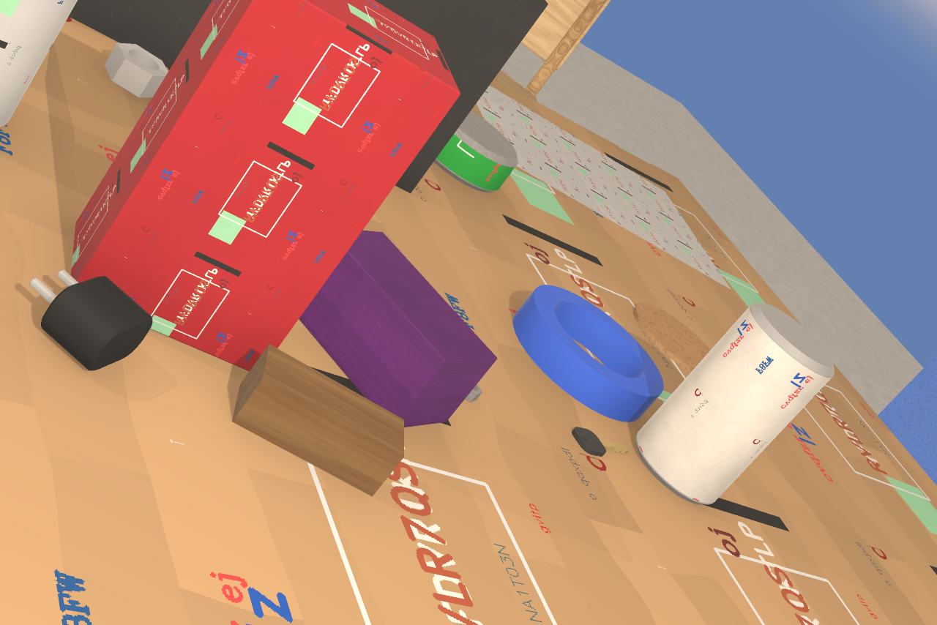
- Which object, the can near (733,404) or the box near (261,166), has more distance to the camera?
- The more distant is the can.
- I'd like to know which is nearer the camera: the block near (320,421) or the surface at (500,448).
- Going with the block near (320,421).
- Farther one, the surface at (212,268) or the surface at (477,84)?
- The surface at (477,84), by depth.
